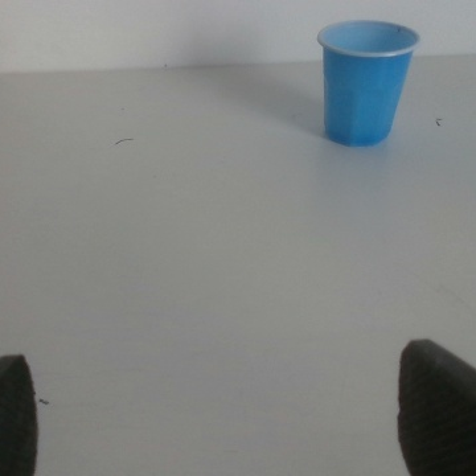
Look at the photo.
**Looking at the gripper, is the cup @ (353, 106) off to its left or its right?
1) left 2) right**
2)

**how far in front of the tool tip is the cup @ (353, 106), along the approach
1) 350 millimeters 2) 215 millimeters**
1)

